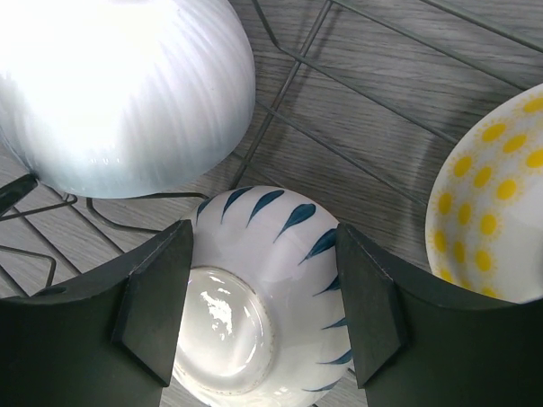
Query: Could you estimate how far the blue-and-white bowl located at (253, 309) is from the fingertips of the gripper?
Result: 3.4cm
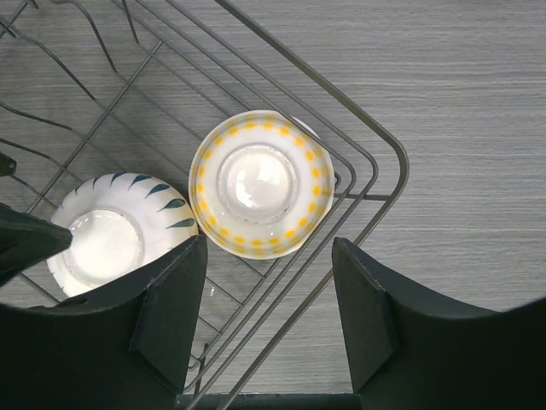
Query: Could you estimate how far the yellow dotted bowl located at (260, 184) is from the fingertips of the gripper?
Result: 8.4cm
